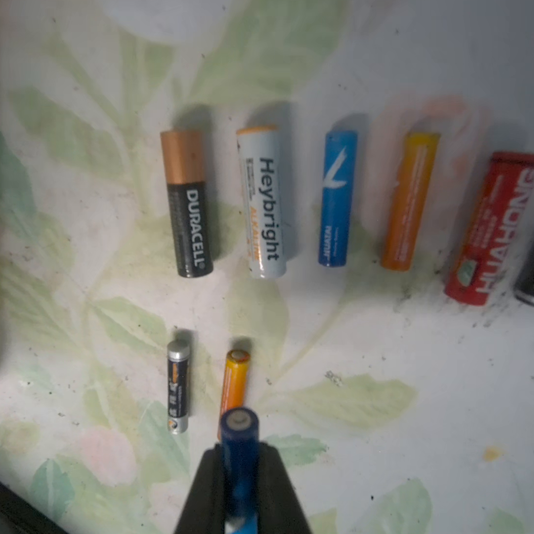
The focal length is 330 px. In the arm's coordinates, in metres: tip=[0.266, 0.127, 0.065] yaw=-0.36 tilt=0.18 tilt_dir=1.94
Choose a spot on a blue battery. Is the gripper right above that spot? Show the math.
Blue battery: pixel (238, 477)
Going straight down, the gripper lands at: (244, 364)
Offset right in the image ≈ 0.003 m
Offset up in the image ≈ 0.006 m, after correcting for the viewing angle (in raw pixels, the point is below the landing spot)
Image right, in the arm's axes = (cos(yaw), sin(yaw)) = (cos(-0.36), sin(-0.36)) = (0.936, -0.352)
Image up, in the arm's axes = (-sin(yaw), cos(yaw)) = (0.352, 0.936)
Move = offset right · image right + offset up · image up = 0.003 · (0.936, -0.352) + 0.006 · (0.352, 0.936) = (0.005, 0.005) m
Goal = tip + move = (0.266, 0.127) + (0.005, 0.005) = (0.271, 0.132) m
Distance to move = √(0.005² + 0.005²) = 0.007 m
Lined up (within 0.02 m)? 0.007 < 0.02, so yes
